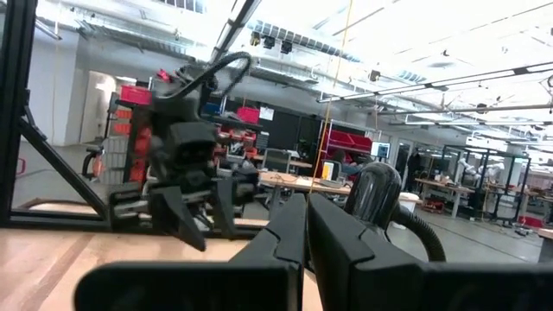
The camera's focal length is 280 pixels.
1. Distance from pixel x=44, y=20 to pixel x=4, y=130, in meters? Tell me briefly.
Between pixel x=4, y=130 and pixel x=44, y=20, the distance is 5.227 meters.
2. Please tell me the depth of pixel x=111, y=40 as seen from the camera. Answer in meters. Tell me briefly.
Pixel x=111, y=40 lies at roughly 4.692 meters from the camera.
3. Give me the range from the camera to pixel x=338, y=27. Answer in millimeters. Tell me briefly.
From the viewpoint of this photo, pixel x=338, y=27 is 4090 millimeters away.
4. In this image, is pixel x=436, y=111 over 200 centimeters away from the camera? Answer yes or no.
yes
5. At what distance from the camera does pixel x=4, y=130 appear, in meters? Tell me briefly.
Measured from the camera, pixel x=4, y=130 is 0.549 meters away.
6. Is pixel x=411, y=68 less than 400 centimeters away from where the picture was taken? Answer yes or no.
no
